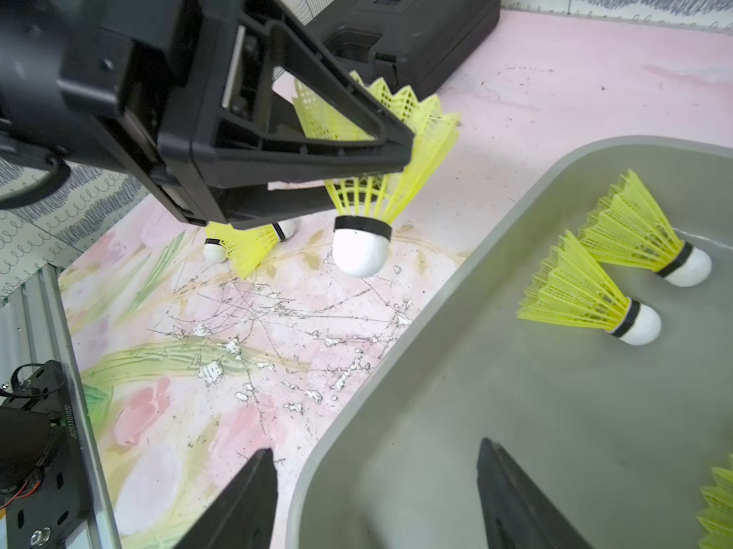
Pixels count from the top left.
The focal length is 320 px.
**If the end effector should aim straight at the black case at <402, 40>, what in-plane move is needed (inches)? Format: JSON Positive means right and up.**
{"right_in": 1.1, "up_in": 6.1}

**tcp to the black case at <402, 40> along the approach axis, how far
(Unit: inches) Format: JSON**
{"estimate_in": 15.3}

